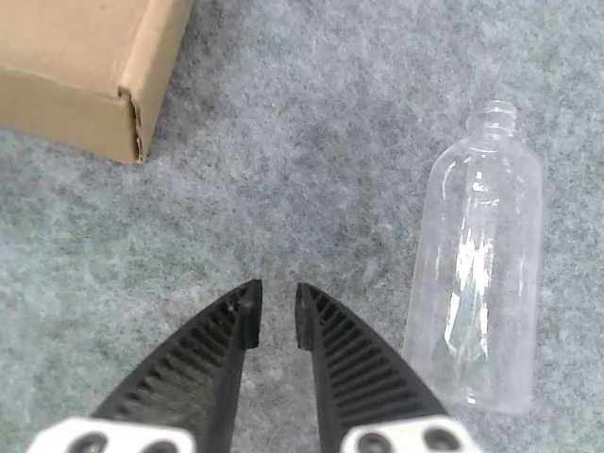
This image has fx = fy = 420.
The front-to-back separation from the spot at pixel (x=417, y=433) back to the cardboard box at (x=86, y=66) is 1.0 inches.
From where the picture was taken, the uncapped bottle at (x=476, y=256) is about 7.1 inches away.
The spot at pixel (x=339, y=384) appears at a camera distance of 3.7 inches.
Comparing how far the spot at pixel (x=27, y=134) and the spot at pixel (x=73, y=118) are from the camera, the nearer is the spot at pixel (x=73, y=118).
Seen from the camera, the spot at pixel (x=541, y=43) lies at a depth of 8.6 inches.
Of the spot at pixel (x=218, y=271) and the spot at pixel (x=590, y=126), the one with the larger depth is the spot at pixel (x=590, y=126).
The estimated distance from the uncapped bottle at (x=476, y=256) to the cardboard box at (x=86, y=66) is 6.1 inches.
